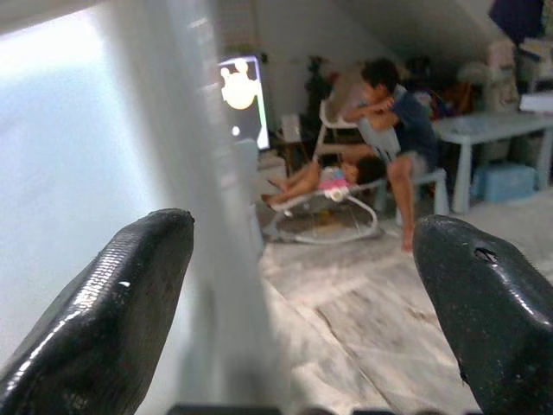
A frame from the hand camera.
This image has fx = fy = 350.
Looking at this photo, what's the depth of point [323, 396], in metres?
approx. 0.990 m
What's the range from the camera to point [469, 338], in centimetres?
approx. 7.4 cm
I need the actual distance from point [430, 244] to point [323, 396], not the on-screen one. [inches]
approx. 41.1 in
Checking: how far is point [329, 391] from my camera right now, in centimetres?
approx. 100.2 cm
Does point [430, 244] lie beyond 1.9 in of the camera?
yes
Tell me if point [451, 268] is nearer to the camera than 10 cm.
yes
